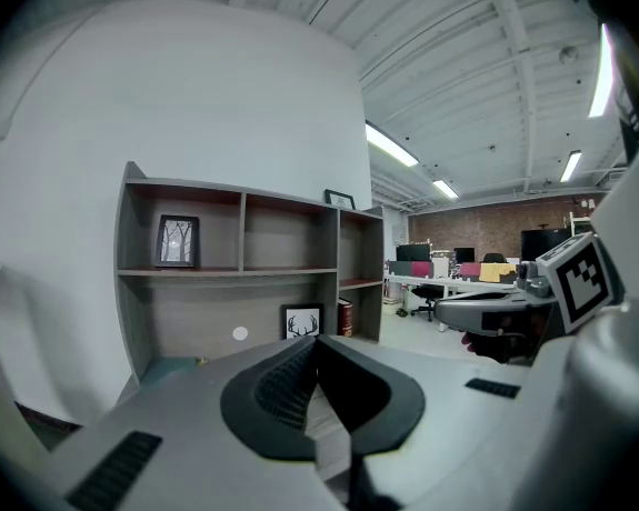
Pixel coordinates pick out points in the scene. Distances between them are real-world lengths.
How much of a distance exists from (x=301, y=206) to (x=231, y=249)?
10.57 inches

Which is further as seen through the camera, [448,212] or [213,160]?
[448,212]

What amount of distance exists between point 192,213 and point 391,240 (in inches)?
200.02

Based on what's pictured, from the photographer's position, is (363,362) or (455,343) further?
(455,343)

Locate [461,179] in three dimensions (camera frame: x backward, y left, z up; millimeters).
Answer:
(-3174, -3477, 1807)

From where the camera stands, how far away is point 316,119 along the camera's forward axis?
0.66m

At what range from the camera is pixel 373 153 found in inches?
102.80

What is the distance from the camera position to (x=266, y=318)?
560 mm

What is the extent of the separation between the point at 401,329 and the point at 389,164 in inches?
117.34

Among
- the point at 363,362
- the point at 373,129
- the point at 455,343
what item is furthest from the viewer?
the point at 455,343

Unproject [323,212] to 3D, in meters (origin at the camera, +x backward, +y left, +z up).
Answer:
(-0.610, -0.017, 0.159)

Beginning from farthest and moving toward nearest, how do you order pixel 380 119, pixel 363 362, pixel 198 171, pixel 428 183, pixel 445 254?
pixel 428 183 > pixel 445 254 > pixel 380 119 > pixel 198 171 > pixel 363 362

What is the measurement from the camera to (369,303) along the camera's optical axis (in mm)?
754

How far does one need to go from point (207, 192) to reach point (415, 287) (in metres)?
3.54

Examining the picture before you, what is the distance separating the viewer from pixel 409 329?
2.26m

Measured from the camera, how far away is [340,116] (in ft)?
2.44

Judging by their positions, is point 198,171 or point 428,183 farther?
point 428,183

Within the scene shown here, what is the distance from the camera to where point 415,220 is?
5318 millimetres

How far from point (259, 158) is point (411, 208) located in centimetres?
567.3

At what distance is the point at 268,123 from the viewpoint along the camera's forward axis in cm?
54.1

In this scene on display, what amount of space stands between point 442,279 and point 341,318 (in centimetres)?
231.4

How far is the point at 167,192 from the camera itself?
0.33 meters

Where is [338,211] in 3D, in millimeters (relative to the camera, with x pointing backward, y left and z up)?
(-560, -65, 150)
